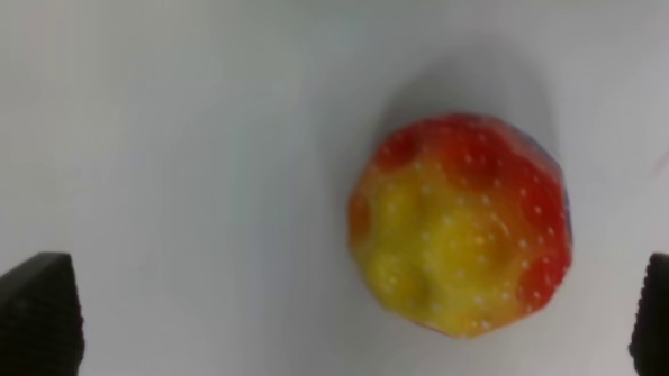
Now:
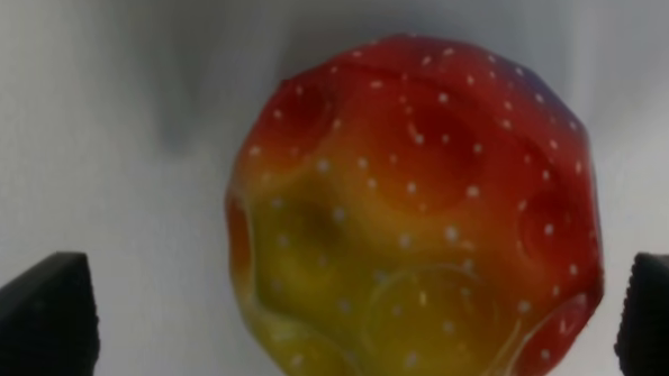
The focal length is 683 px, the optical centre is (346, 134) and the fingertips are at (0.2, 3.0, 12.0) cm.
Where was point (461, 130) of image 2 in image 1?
[491, 153]
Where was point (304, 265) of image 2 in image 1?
[403, 218]
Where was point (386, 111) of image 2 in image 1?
[450, 142]
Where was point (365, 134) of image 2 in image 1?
[439, 152]
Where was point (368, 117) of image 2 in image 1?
[441, 144]
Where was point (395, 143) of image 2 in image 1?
[455, 158]
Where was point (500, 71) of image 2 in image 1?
[513, 130]
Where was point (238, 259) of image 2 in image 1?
[358, 232]
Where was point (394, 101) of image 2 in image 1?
[455, 138]
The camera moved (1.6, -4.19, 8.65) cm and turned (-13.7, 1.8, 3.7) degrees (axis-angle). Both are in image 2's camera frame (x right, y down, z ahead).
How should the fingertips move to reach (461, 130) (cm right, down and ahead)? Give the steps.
Same point in image 1: (491, 153)
Lens distortion: small
Without the rotation = (491, 153) rotated by (13.7, -1.8, -3.7) degrees = (467, -21)
Disparity in y = -21 - 130 = -151 px
Pixels from centre = -21 - 134 = -155 px
Depth = (focal length × move down - pixels from centre × move ahead) / disparity = (683 × (-4.19) - (-155) × 8.65) / (-151) = (-2861.77 - (-1340.75)) / (-151) = -1521.02 / (-151) = 10.1 cm
Right of the camera = (x - centre x) × depth / focal length = (461 - 346) × 10.1 / 683 = 1.7 cm
Down from the camera = (y - centre y) × depth / focal length = (130 - 134) × 10.1 / 683 = -0.1 cm
Offset = (right, down, depth) - fingertips = (1.7, -0.1, 10.1) - (0.2, 3.0, 12.0) = (1.5, -3.1, -1.9) cm
Between the fingers? no
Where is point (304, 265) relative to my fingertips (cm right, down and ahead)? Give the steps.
Same point in image 1: (403, 218)
Lens distortion: small
Without the rotation = (403, 218) rotated by (13.7, -1.8, -3.7) degrees = (381, 51)
Disparity in y = 51 - 265 = -214 px
Pixels from centre = 51 - 134 = -83 px
Depth = (focal length × move down - pixels from centre × move ahead) / disparity = (683 × (-4.19) - (-83) × 8.65) / (-214) = (-2861.77 - (-717.95)) / (-214) = -2143.82 / (-214) = 10.0 cm
Right of the camera = (x - centre x) × depth / focal length = (304 - 346) × 10.0 / 683 = -0.6 cm
Down from the camera = (y - centre y) × depth / focal length = (265 - 134) × 10.0 / 683 = 1.9 cm
Offset = (right, down, depth) - fingertips = (-0.6, 1.9, 10.0) - (0.2, 3.0, 12.0) = (-0.8, -1.1, -2.0) cm
Between the fingers? maybe
